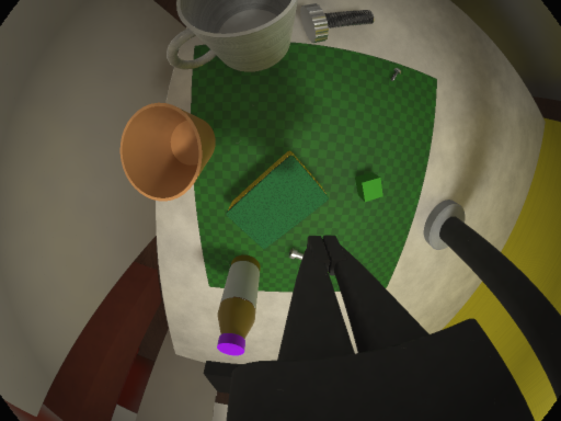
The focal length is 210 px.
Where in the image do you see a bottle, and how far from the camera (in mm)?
(238, 305), 217 mm

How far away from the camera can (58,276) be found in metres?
0.302

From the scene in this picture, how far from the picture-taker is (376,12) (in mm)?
164

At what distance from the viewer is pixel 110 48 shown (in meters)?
0.288

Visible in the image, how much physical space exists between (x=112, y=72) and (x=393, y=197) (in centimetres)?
71.9

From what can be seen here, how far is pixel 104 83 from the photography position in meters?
0.337

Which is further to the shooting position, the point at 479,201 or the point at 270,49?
the point at 479,201

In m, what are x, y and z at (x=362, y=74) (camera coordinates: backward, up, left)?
(-0.204, 0.167, -0.100)

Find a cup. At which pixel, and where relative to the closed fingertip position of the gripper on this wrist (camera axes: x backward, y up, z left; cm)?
(164,150), offset (-8.2, 9.6, 17.1)

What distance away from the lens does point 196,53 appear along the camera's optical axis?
19.0 cm

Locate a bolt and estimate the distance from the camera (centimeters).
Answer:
(295, 253), 29.0 centimeters

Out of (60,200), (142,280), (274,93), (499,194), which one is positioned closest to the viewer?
(274,93)

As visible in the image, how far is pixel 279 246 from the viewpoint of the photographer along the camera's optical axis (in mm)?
301

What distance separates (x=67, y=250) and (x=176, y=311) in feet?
1.211

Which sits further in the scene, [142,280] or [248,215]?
[142,280]

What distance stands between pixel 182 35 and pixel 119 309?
1.252 metres

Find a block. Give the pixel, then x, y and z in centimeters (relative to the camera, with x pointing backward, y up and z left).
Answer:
(368,186), at (-23.7, 2.9, -10.7)

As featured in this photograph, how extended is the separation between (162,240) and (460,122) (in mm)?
515

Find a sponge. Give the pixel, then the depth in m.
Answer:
[277, 201], 0.231 m

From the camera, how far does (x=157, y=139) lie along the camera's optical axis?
0.204m

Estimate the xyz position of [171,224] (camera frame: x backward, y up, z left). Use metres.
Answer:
(-0.286, -0.021, 0.165)

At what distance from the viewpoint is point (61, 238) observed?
32.0 centimetres

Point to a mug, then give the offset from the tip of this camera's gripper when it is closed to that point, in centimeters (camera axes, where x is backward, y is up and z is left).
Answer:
(236, 19), offset (-2.9, 25.0, 8.1)
